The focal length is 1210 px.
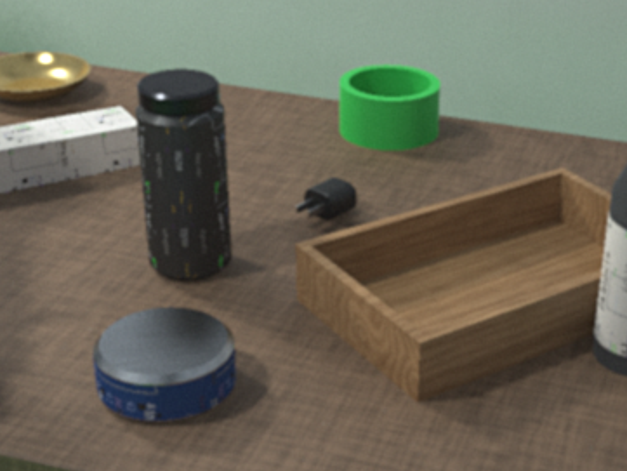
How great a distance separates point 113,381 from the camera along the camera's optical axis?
2.392ft

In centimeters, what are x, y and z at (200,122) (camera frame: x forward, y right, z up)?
(83.1, -7.5, 7.6)

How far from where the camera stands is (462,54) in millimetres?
1403

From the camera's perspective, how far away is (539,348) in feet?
2.595

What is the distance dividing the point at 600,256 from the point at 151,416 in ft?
1.221

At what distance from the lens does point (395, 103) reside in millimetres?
1073

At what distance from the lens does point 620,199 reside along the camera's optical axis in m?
0.727

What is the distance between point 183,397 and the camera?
0.727 meters

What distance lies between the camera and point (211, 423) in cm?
73.7

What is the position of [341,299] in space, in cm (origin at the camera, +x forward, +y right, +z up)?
(80.4, 1.9, -4.3)

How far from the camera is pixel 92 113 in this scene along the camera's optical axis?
3.517 ft

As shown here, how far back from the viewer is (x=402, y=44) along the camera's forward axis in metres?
1.426

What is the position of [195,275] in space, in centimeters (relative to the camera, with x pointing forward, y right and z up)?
(88.1, -8.4, -2.9)
